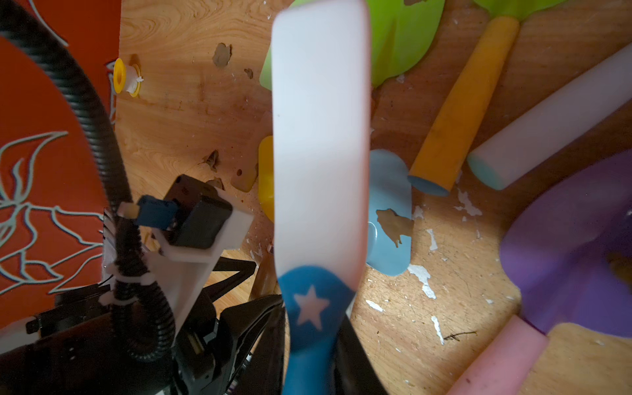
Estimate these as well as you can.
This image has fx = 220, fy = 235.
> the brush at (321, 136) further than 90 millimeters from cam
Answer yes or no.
No
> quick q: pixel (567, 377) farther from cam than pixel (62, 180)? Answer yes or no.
No
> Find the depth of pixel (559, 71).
Approximately 127 millimeters
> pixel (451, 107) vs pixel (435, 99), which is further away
Pixel (435, 99)
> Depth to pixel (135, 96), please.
Approximately 431 millimeters
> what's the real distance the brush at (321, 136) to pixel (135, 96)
Approximately 525 millimeters
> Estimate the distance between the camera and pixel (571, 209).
Approximately 121 millimeters
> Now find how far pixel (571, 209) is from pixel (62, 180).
Approximately 781 millimeters
